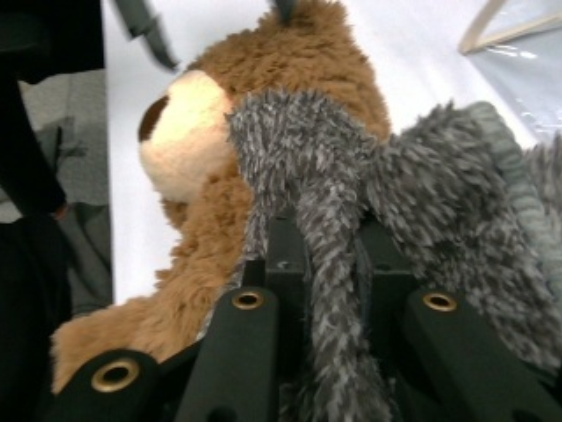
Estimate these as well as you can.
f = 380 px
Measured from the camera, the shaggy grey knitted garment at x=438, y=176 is 9 centimetres away.
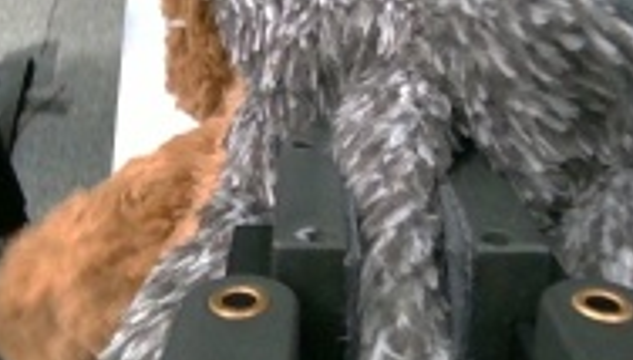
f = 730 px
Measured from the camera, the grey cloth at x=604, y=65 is 9 centimetres away.
